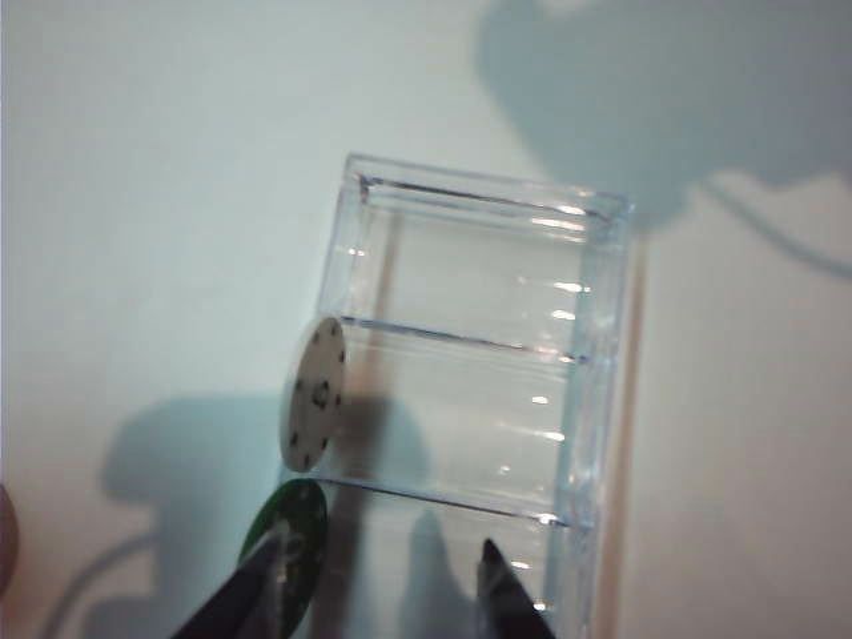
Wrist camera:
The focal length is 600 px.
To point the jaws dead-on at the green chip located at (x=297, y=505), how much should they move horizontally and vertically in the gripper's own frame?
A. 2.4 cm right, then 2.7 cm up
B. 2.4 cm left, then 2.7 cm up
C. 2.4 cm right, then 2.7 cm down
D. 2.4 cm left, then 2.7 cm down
D. 2.4 cm left, then 2.7 cm down
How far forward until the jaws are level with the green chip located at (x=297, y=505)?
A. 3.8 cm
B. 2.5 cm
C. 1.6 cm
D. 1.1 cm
A. 3.8 cm
